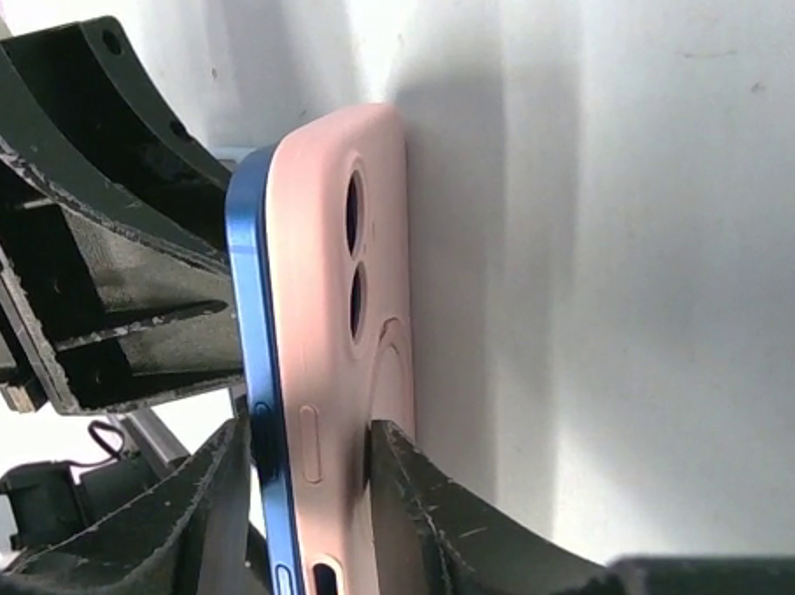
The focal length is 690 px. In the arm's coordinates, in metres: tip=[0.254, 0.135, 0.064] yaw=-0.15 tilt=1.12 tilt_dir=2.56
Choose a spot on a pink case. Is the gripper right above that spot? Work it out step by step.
Pink case: pixel (352, 364)
Where the gripper would land: (493, 370)
Offset right in the image: about 0.007 m, after correcting for the viewing angle (in raw pixels, the point is left of the landing spot)
Offset up in the image: about 0.017 m
Image right, in the arm's axes = (cos(yaw), sin(yaw)) = (cos(-0.15), sin(-0.15)) = (0.989, -0.149)
Image up, in the arm's axes = (-sin(yaw), cos(yaw)) = (0.149, 0.989)
Move = offset right * image right + offset up * image up = 0.007 * (0.989, -0.149) + 0.017 * (0.149, 0.989) = (0.009, 0.016) m
Goal = tip + move = (0.254, 0.135) + (0.009, 0.016) = (0.263, 0.151) m
Length of the move = sqrt(0.009^2 + 0.016^2) = 0.018 m
Lined up (within 0.02 m)? 0.018 < 0.02, so yes
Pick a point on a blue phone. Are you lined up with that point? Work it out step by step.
Blue phone: pixel (253, 345)
Where the gripper would land: (493, 370)
Offset right in the image: about -0.002 m
Offset up in the image: about 0.022 m
Image right, in the arm's axes = (cos(yaw), sin(yaw)) = (cos(-0.15), sin(-0.15)) = (0.989, -0.149)
Image up, in the arm's axes = (-sin(yaw), cos(yaw)) = (0.149, 0.989)
Move = offset right * image right + offset up * image up = -0.002 * (0.989, -0.149) + 0.022 * (0.149, 0.989) = (0.001, 0.022) m
Goal = tip + move = (0.254, 0.135) + (0.001, 0.022) = (0.255, 0.157) m
Length of the move = sqrt(0.001^2 + 0.022^2) = 0.022 m
Lined up (within 0.02 m)? 0.022 >= 0.02, so no
